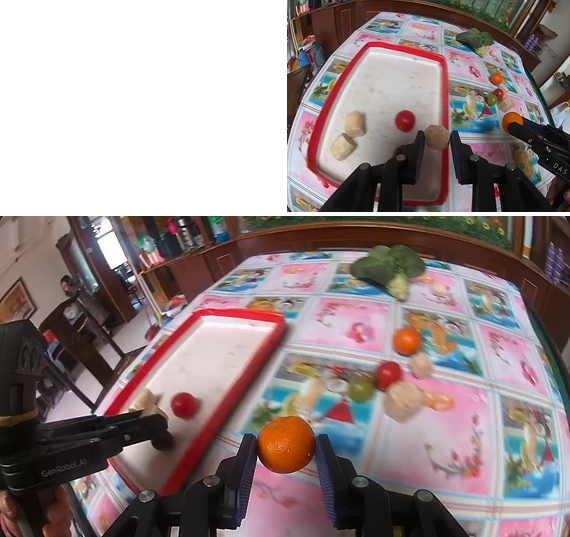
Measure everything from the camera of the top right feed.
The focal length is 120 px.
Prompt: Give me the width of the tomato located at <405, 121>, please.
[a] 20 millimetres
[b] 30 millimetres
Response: [b]

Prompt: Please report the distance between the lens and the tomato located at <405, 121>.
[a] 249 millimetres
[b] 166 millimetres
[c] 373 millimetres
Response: [b]

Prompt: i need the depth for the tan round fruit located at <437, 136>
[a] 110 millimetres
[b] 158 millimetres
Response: [a]

